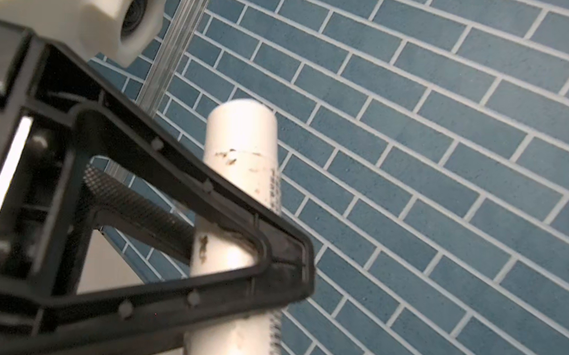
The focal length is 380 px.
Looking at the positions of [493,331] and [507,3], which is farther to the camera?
[507,3]

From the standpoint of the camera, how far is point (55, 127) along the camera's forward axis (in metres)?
0.07

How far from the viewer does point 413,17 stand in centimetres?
58.7

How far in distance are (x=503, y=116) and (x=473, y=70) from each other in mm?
67

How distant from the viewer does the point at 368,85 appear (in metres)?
0.60

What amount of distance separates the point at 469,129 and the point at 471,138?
0.037ft

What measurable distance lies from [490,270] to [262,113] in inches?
18.99

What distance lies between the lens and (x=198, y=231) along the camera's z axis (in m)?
0.10

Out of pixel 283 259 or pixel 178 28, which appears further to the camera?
pixel 178 28

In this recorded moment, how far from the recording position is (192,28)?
741 mm

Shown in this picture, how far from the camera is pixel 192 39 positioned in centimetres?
74.6

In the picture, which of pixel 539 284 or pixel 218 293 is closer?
pixel 218 293

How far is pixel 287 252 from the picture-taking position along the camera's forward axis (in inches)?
3.77

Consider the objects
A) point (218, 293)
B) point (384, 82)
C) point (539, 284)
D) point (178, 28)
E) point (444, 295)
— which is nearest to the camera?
point (218, 293)

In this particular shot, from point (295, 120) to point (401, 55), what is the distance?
0.17 meters

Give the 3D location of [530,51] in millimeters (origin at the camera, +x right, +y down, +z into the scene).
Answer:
(284, -139, 528)

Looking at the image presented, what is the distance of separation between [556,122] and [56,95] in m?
0.56

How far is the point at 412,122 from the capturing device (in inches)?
22.40

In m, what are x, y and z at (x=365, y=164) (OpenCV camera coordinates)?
(0.110, -0.015, 0.587)

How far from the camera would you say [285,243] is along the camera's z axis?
3.80 inches

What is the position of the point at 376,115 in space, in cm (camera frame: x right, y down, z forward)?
(12.5, -8.1, 58.9)

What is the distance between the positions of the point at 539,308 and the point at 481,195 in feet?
0.44

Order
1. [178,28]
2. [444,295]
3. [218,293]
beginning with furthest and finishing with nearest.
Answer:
[178,28]
[444,295]
[218,293]
